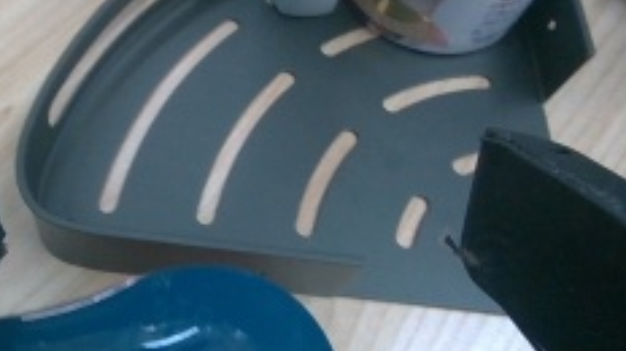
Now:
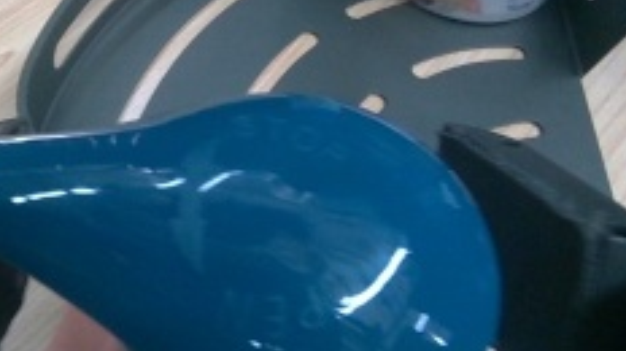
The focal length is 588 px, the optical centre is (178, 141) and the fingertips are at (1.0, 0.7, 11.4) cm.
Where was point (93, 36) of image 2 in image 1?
[84, 89]
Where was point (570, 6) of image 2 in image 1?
[533, 34]
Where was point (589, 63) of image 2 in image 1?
[551, 89]
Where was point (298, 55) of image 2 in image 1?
[275, 96]
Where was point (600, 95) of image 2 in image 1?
[562, 120]
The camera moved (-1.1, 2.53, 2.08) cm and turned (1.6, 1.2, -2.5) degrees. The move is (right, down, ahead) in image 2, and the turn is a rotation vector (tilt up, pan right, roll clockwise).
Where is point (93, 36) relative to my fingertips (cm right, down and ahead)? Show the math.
Match in image 1: (84, 89)
Lens distortion: small
Corrected for the turn = (84, 89) rotated by (-1.6, -1.2, 2.5) degrees = (74, 101)
Parallax in y = 101 − 36 = 65 px
Pixels from centre = 101 − 141 = -40 px
Depth = (focal length × move down − pixels from centre × move ahead) / parallax = (588 × 2.53 − (-40) × 2.08) / 65 = (1487.64 − (-83.2)) / 65 = 1570.84 / 65 = 24.2 cm
Right of the camera = (x − centre x) × depth / focal length = (93 − 178) × 24.2 / 588 = -3.5 cm
Down from the camera = (y − centre y) × depth / focal length = (36 − 141) × 24.2 / 588 = -4.3 cm
From the fingertips = (right, down, depth) − fingertips = (-3.5, -4.3, 24.2) − (1.0, 0.7, 11.4) = (-4.5, -5.0, 12.8) cm
Would the fingertips close on that exact spot? no
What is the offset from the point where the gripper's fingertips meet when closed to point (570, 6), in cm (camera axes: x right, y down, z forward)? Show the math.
Match in image 1: (533, 34)
Lens distortion: small
Corrected for the turn = (533, 34) rotated by (-1.6, -1.2, 2.5) degrees = (519, 67)
Parallax in y = 67 − 6 = 61 px
Pixels from centre = 67 − 141 = -74 px
Depth = (focal length × move down − pixels from centre × move ahead) / parallax = (588 × 2.53 − (-74) × 2.08) / 61 = (1487.64 − (-153.92)) / 61 = 1641.56 / 61 = 26.9 cm
Right of the camera ≈ 18.1 cm
Down from the camera ≈ -6.2 cm
From the fingertips = (right, down, depth) − fingertips = (18.1, -6.2, 26.9) − (1.0, 0.7, 11.4) = (17.1, -6.9, 15.5) cm
Would the fingertips close on that exact spot? no
